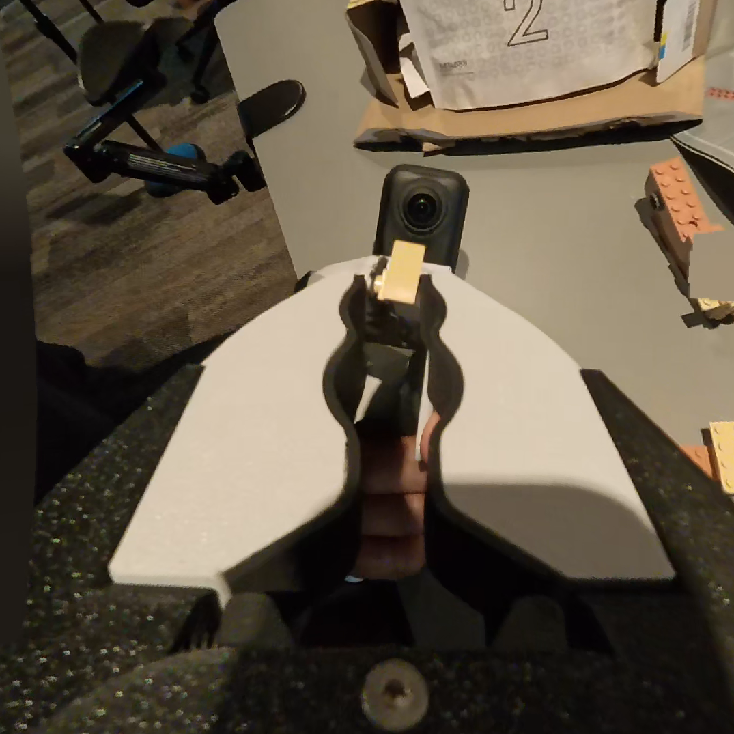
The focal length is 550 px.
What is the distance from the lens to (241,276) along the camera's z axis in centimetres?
163.8

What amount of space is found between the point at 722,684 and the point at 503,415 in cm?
4.1

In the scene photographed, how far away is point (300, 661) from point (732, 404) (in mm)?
280

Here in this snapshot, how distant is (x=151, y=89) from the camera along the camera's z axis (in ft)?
1.713

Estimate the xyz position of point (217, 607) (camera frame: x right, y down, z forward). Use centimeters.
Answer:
(-1.7, 2.7, 6.6)

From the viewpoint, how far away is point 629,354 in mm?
293

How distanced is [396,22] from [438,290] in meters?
0.433

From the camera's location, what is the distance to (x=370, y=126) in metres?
0.453

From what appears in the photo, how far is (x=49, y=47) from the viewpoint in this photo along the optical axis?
124.48 inches

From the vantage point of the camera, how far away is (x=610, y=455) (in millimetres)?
79

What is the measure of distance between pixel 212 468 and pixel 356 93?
49.0 cm

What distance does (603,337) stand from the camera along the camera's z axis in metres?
0.303

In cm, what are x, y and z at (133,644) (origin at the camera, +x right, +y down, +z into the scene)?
(-2.4, 2.8, 6.1)

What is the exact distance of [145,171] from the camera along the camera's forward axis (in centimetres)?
52.9

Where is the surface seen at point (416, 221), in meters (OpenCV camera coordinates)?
(0.027, -0.078, 0.283)

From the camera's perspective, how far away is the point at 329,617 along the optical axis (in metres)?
0.294
